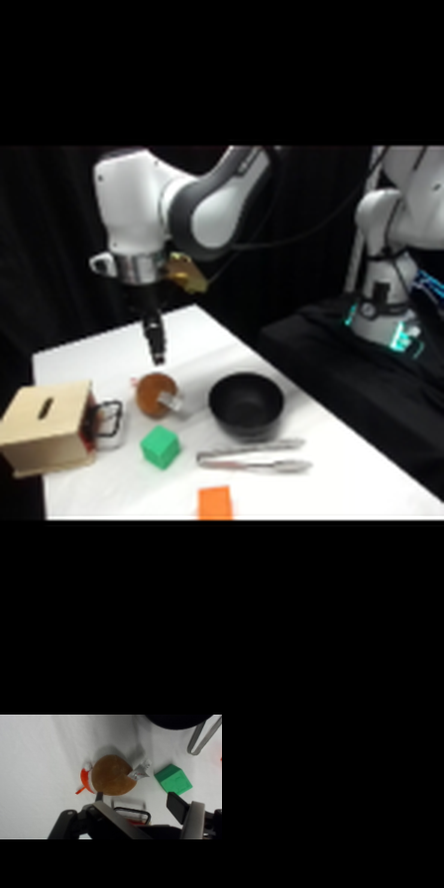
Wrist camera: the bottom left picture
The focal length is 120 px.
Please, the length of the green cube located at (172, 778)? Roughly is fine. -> The span of the green cube located at (172, 778) along its longest direction is 3 in.
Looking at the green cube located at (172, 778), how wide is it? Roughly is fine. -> The green cube located at (172, 778) is roughly 2 in across.
